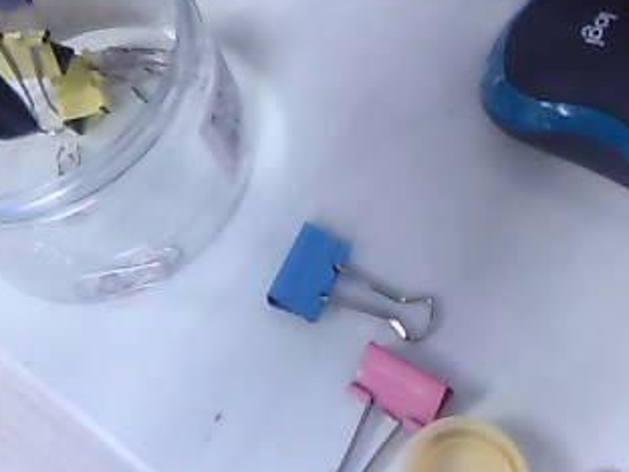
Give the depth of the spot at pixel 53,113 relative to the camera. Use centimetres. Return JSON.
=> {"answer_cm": 30.9}
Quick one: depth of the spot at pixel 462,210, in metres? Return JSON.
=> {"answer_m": 0.279}
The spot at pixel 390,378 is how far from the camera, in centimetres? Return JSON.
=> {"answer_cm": 25.3}
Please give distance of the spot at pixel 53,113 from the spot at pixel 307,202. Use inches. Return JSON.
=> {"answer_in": 3.6}
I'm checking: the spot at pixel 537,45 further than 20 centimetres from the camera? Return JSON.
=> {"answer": true}
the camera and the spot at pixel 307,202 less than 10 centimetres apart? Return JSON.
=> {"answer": false}
